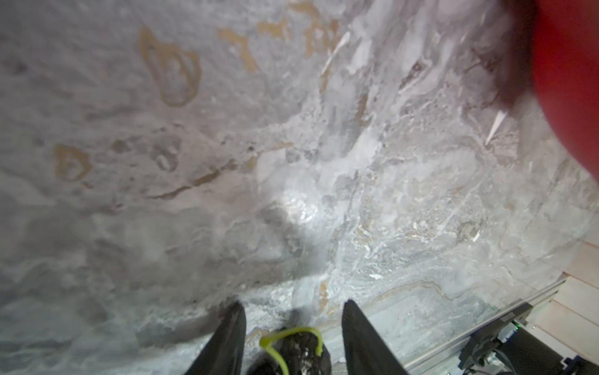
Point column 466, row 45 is 0 centimetres above the work surface.
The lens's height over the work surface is 7 centimetres.
